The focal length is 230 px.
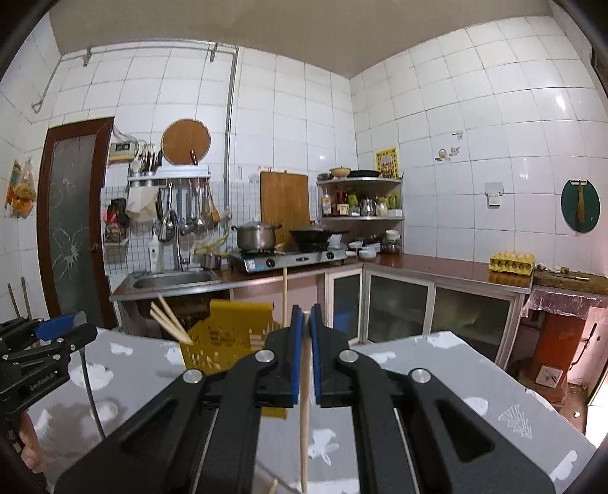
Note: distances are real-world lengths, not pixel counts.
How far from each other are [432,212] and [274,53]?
204.9 centimetres

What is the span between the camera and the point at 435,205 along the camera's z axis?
1617 millimetres

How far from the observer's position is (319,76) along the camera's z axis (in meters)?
1.95

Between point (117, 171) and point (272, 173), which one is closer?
point (117, 171)

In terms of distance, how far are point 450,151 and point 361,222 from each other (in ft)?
3.38

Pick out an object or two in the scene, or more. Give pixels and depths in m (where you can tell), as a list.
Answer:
- white-tiled kitchen wall (289, 114): 1.819 m
- gas stove (293, 260): 1.357 m
- single pale chopstick (304, 418)
- dark wok (314, 238): 1.546 m
- kitchen counter (437, 266)
- steel pot (255, 236): 1.350 m

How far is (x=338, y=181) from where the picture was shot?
189.4 centimetres

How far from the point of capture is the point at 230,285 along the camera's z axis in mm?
1090

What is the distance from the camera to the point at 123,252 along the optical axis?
1234 mm

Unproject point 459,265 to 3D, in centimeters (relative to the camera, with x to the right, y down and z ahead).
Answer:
(99.7, 10.5, 127.4)

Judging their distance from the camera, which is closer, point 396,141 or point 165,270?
point 165,270

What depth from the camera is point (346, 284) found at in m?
1.51

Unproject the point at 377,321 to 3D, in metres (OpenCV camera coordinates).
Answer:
(0.508, 0.506, 1.537)

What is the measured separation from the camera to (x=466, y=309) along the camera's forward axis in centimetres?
99.5

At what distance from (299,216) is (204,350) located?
1.70 meters

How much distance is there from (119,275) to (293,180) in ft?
5.02

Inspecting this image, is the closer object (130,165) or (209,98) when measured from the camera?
(130,165)

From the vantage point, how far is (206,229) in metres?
1.50
